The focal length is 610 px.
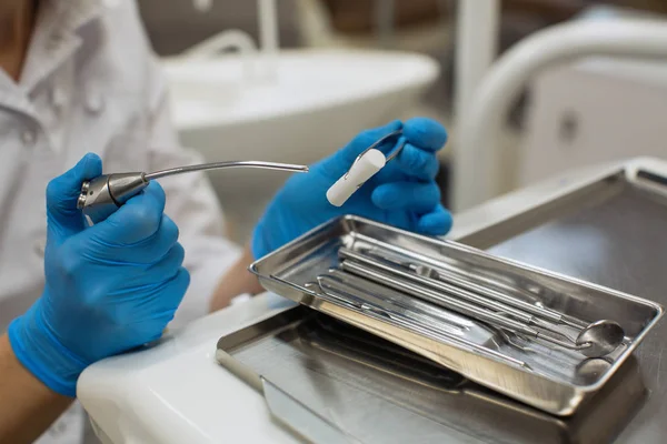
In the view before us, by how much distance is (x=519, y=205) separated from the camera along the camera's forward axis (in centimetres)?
59

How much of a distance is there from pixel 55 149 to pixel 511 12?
5.22 feet

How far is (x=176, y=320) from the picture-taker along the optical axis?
46cm

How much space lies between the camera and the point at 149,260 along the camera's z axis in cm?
40

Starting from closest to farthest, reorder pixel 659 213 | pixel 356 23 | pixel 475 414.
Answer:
pixel 475 414 → pixel 659 213 → pixel 356 23

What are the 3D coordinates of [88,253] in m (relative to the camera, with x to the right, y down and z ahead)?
(-0.15, 0.02, 0.38)

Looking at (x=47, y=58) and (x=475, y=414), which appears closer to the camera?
(x=475, y=414)

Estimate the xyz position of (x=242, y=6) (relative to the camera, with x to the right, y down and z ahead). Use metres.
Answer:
(-0.23, -0.54, 1.54)

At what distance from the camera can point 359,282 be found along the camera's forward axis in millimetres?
408

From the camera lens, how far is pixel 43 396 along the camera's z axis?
17.7 inches

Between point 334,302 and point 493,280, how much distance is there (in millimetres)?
117

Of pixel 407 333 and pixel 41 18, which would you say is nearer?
pixel 407 333

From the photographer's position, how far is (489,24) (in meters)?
0.97

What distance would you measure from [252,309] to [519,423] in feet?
0.65

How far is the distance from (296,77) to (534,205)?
35.8 inches

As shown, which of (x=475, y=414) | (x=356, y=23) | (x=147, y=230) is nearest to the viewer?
(x=475, y=414)

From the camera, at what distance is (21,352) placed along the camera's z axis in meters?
0.44

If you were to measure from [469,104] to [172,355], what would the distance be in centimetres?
78

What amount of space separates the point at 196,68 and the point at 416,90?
487mm

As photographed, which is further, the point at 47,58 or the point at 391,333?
the point at 47,58

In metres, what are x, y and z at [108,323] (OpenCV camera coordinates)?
(-0.14, 0.06, 0.39)

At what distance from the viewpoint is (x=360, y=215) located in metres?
0.51

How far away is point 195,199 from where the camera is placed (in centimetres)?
78
